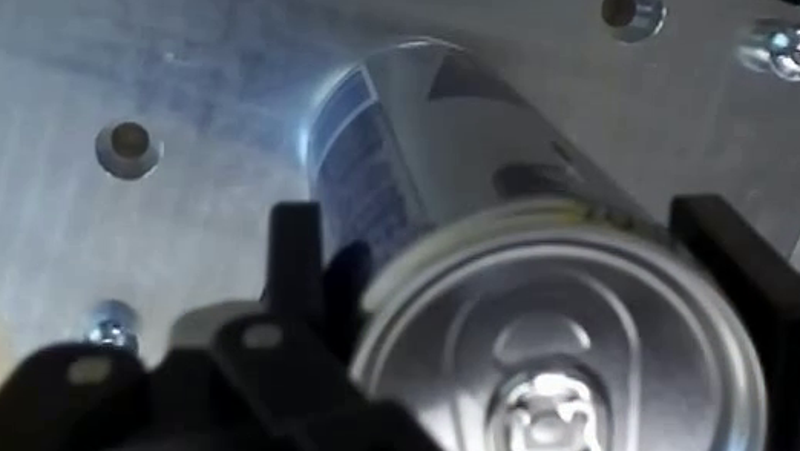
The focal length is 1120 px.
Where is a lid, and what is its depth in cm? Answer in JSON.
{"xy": [560, 347], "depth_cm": 13.9}
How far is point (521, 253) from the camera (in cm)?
13.7
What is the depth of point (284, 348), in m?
0.123
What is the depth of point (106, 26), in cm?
25.2
